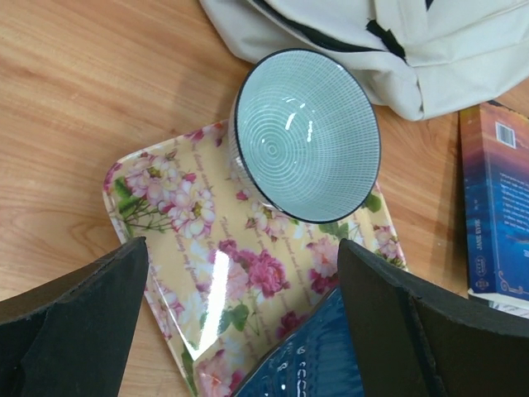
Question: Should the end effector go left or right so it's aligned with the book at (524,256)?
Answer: right

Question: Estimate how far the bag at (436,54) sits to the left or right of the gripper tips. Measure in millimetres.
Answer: 186 mm to the right

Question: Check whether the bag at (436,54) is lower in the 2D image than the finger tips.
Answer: no

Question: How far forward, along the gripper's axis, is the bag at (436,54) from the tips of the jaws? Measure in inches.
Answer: 9.8 in

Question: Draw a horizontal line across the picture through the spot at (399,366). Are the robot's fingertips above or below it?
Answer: above

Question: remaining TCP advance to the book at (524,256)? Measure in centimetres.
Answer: 9.4 cm

